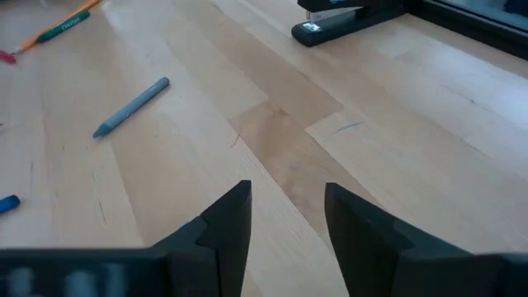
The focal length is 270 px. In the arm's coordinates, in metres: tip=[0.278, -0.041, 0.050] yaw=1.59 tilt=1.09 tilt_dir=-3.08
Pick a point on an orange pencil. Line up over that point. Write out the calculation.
Orange pencil: at (30, 42)
Where the gripper would land: (289, 250)
Error right in the picture ≈ -0.307 m
Error up in the picture ≈ 0.259 m
Picture right, in the arm's axes = (cos(yaw), sin(yaw)) = (cos(1.59), sin(1.59)) = (-0.019, 1.000)
Picture up, in the arm's axes = (-sin(yaw), cos(yaw)) = (-1.000, -0.019)
Move = error right × picture right + error up × picture up = -0.307 × (-0.019, 1.000) + 0.259 × (-1.000, -0.019) = (-0.253, -0.312) m
Target = tip + move = (0.278, -0.041) + (-0.253, -0.312) = (0.025, -0.353) m
Length of the move = √((-0.253)² + (-0.312)²) = 0.402 m
Lined up to begin with (within 0.02 m)? 0.402 ≥ 0.02, so no
